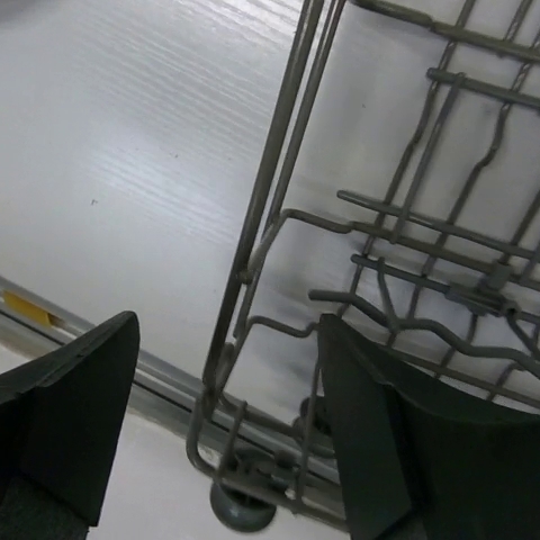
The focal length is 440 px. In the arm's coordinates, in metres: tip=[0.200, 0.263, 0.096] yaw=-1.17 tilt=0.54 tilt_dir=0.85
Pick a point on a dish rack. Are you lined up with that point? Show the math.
Dish rack: at (245, 501)
Spot straight below the gripper: (274, 246)
Offset right in the picture ~ 0.009 m (as if seen from straight overhead; perspective puts the point's pixel left of the landing spot)
Offset up in the picture ~ -0.074 m
Picture right, in the arm's axes = (cos(yaw), sin(yaw)) = (cos(-1.17), sin(-1.17)) = (0.390, -0.921)
Picture up, in the arm's axes = (-sin(yaw), cos(yaw)) = (0.921, 0.390)
Move = offset right * picture right + offset up * picture up = 0.009 * (0.390, -0.921) + (-0.074) * (0.921, 0.390) = (-0.065, -0.037) m
Goal = tip + move = (0.200, 0.263) + (-0.065, -0.037) = (0.135, 0.226) m
Distance to move = sqrt((-0.065)**2 + (-0.037)**2) = 0.075 m
Lined up (within 0.02 m)? 0.075 >= 0.02, so no
